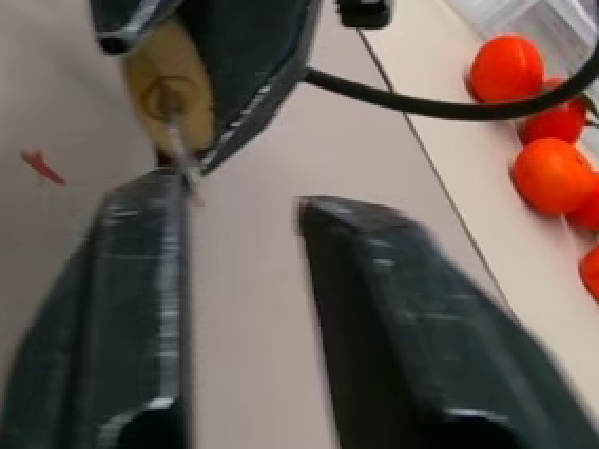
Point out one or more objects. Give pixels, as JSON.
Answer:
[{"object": "key", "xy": [186, 165]}]

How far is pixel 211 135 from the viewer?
12.4cm

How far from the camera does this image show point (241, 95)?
0.438 ft

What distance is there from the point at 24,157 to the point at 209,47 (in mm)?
111

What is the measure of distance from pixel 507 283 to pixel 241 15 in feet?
0.937

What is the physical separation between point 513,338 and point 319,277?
0.081 ft

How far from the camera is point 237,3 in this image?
14.9 centimetres

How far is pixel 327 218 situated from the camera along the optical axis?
0.090 metres

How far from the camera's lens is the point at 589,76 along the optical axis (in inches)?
8.94

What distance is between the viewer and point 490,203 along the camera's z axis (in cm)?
43.4

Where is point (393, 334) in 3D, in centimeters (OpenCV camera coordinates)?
(0.8, 0.9, 7.3)

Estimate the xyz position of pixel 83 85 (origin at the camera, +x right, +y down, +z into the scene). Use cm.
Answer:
(-6.9, -4.5, 26.1)

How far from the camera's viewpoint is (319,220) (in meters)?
0.094

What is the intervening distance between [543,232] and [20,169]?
307 mm

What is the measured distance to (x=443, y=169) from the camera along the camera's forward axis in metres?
0.417
